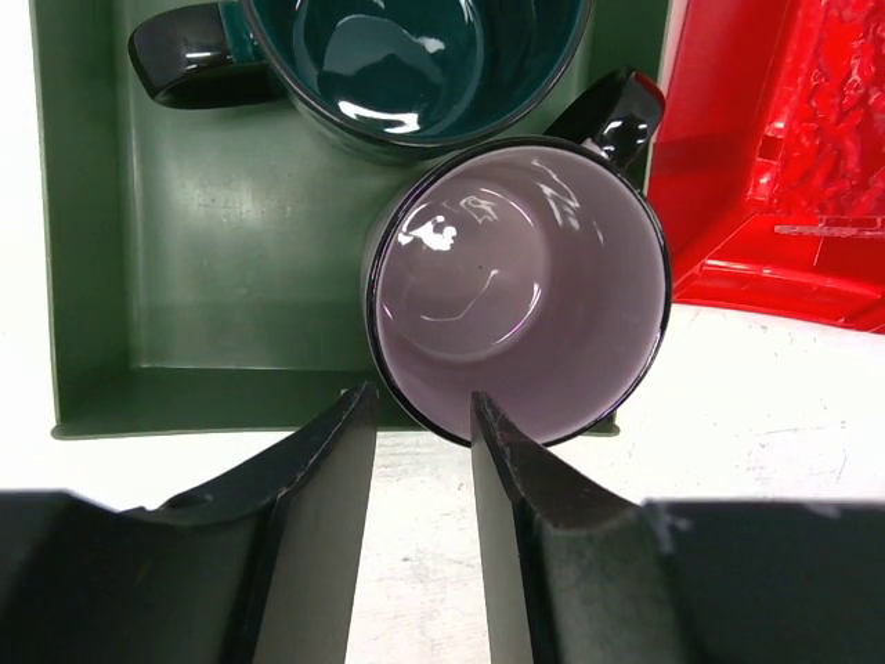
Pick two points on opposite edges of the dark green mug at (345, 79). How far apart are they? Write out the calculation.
Actual span ≈ 10.9 cm
Edges: (140, 79), (557, 79)
Span in the image = 557 - 140 = 417 px
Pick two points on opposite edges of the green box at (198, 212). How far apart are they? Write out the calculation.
Actual span ≈ 11.3 cm
Edges: (46, 219), (380, 205)
Span in the image = sqrt((380 - 46)^2 + (219 - 205)^2) = 334 px
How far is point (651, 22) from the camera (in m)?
0.18
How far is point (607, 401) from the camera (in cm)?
16.4
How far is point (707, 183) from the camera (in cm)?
18.4
